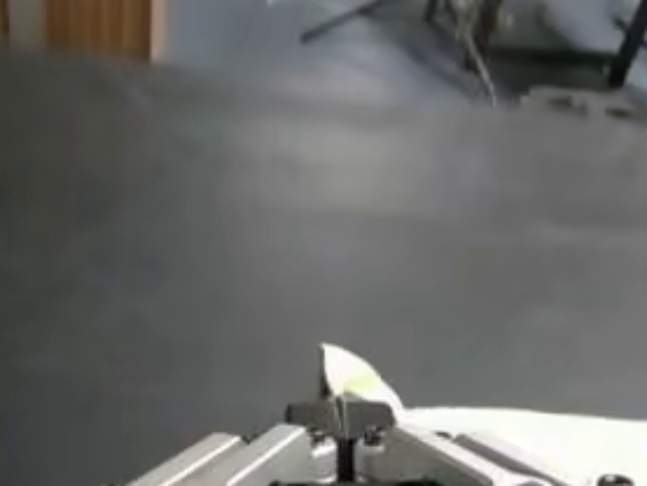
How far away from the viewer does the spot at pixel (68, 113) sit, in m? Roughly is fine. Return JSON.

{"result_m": 0.36}

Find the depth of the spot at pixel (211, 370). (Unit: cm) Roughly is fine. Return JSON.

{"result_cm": 26}

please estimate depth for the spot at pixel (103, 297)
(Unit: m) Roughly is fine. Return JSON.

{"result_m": 0.27}

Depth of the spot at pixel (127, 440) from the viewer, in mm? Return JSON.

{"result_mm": 232}

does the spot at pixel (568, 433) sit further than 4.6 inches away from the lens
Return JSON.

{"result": true}

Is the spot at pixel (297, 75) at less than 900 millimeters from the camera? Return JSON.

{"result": false}

